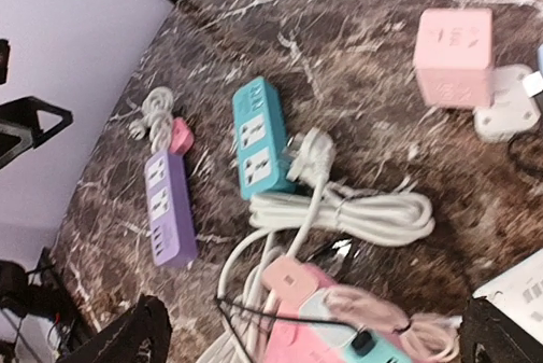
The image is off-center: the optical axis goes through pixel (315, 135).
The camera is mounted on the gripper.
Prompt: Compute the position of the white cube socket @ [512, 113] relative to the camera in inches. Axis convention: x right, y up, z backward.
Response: 6.4, 0.7, -10.8

